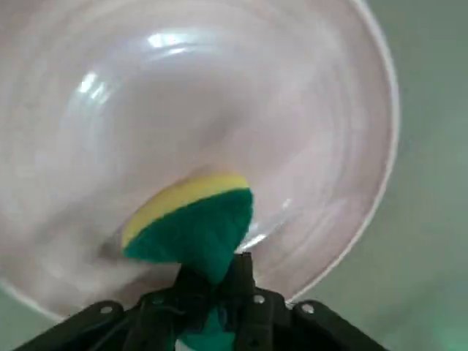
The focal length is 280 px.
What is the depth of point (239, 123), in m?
0.145
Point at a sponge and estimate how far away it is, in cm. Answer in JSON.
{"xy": [191, 230], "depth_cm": 13.7}
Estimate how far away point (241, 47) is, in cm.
13.0
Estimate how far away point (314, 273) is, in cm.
17.7
